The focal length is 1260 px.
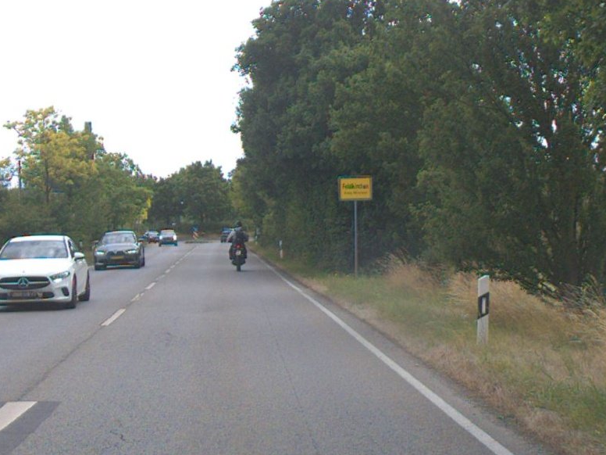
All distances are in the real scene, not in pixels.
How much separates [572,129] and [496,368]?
6.57m

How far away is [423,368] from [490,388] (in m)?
2.01

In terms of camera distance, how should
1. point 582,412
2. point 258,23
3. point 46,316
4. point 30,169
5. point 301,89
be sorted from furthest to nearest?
1. point 30,169
2. point 258,23
3. point 301,89
4. point 46,316
5. point 582,412

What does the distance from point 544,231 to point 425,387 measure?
25.3 ft

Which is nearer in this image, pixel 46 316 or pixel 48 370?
pixel 48 370

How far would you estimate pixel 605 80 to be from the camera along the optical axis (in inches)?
449

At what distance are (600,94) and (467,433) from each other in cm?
335

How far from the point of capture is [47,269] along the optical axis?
2482 centimetres

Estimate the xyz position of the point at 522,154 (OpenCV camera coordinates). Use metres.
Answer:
(3.39, -1.08, 19.67)

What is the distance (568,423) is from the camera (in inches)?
363

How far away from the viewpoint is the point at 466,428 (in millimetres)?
9672

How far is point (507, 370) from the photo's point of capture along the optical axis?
12.3m

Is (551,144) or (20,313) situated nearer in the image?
(551,144)

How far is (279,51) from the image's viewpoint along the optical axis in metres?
43.0

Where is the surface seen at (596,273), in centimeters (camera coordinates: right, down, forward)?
(452, 67, 1974)

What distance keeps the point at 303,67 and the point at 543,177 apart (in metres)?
22.5

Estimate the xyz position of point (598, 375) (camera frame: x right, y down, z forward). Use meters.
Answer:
(2.86, 1.36, 12.35)

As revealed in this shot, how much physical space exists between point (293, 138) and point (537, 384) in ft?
97.2

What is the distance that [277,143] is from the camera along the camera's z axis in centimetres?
4187

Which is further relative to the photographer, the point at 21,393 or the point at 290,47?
the point at 290,47

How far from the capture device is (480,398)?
11461 millimetres

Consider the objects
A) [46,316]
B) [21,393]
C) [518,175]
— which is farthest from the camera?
[46,316]

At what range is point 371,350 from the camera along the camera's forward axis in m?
15.8
